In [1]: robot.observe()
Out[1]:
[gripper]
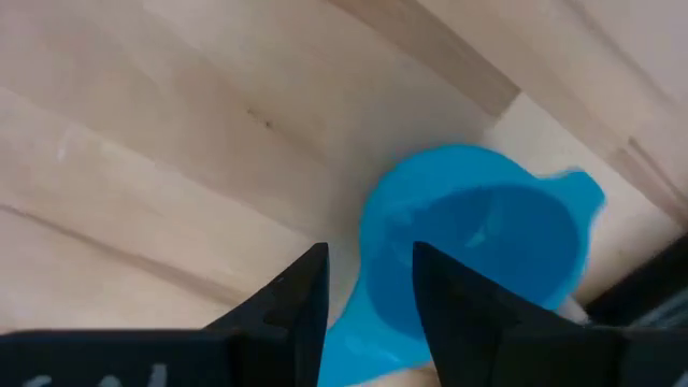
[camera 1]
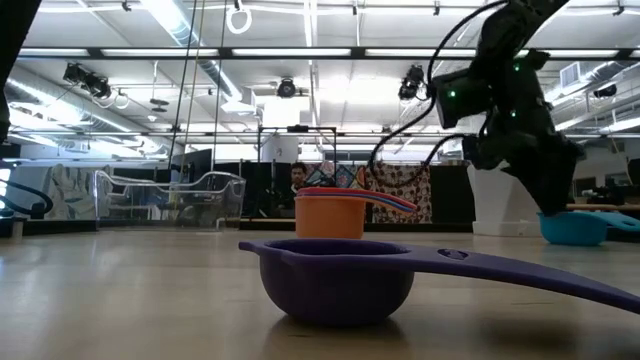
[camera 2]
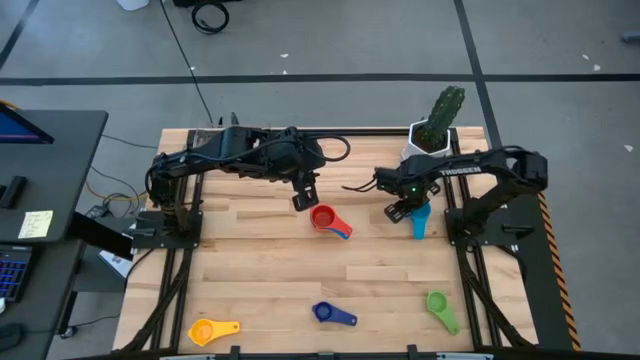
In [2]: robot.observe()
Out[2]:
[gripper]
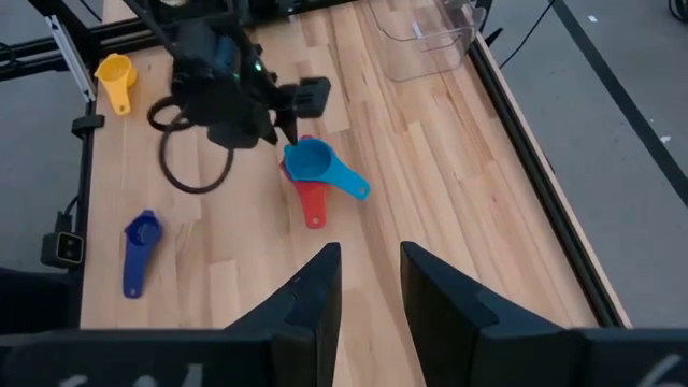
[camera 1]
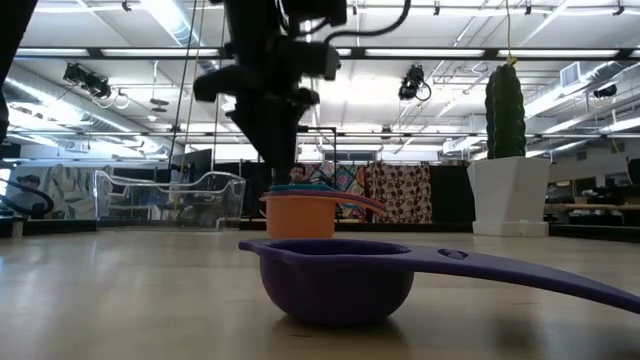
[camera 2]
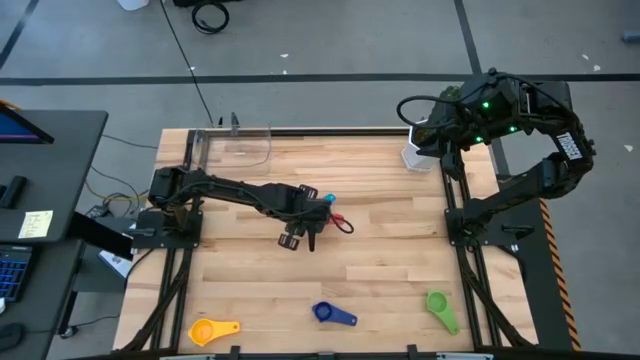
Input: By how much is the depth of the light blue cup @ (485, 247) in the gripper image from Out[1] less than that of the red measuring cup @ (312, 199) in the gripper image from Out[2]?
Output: 36.7 centimeters
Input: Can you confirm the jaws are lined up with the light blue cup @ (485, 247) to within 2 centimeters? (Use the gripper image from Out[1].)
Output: no
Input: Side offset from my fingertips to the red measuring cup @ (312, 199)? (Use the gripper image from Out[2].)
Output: left 5.4 centimeters
